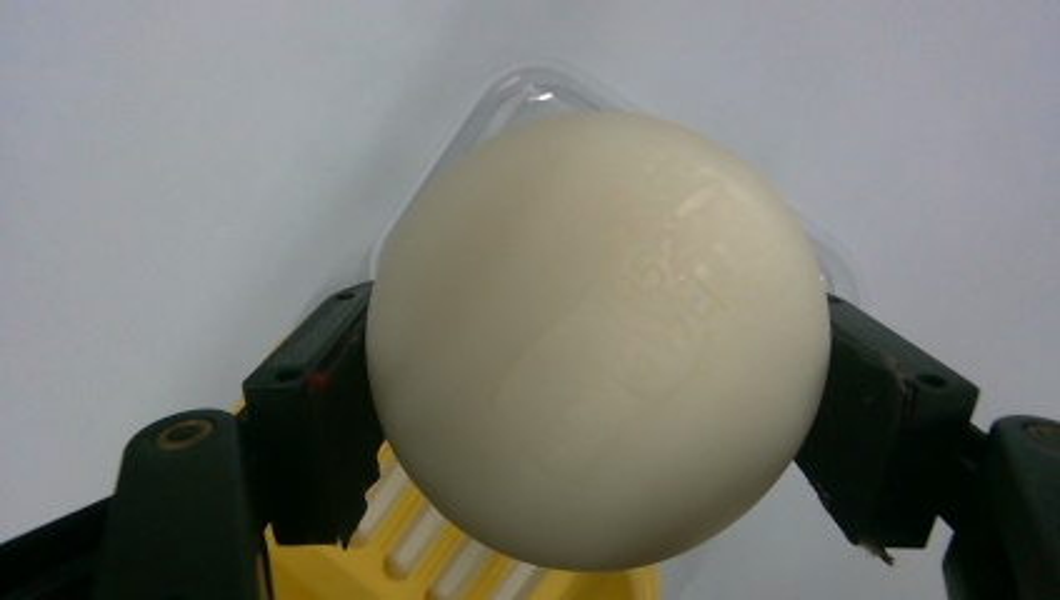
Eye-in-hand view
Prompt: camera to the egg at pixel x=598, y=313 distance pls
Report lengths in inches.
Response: Approx. 2.7 inches

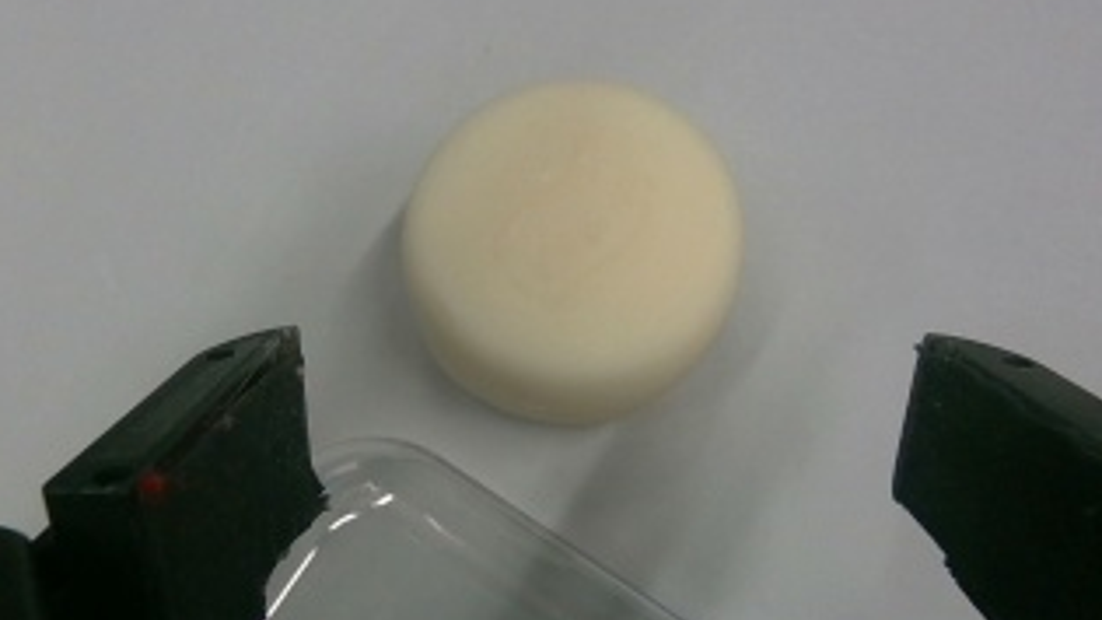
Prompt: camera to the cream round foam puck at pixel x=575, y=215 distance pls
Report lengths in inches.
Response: Approx. 5.5 inches

